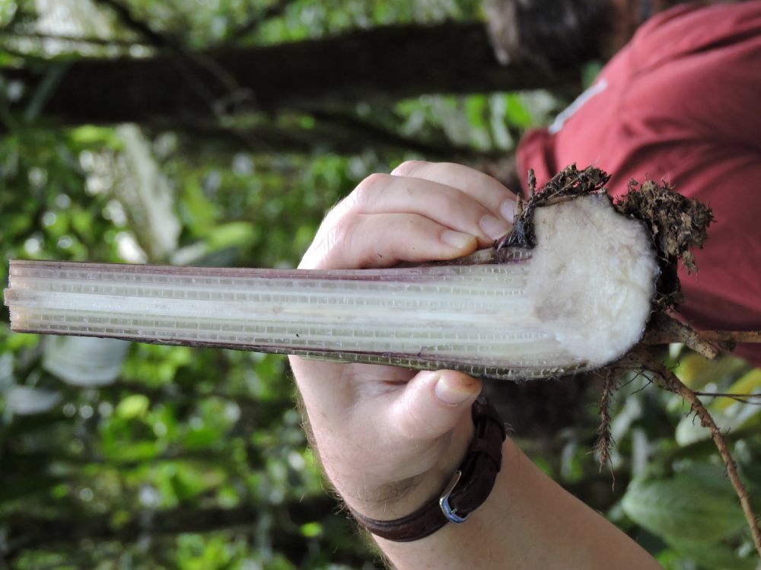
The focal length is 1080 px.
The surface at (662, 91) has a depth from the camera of 612 mm.
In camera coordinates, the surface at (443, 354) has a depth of 416 mm.
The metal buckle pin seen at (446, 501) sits 457 mm from the camera.
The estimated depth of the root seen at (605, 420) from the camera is 437 mm.
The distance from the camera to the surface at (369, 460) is 445 mm.
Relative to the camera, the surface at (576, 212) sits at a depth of 416 mm.
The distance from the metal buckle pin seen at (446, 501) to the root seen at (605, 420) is 76 mm.
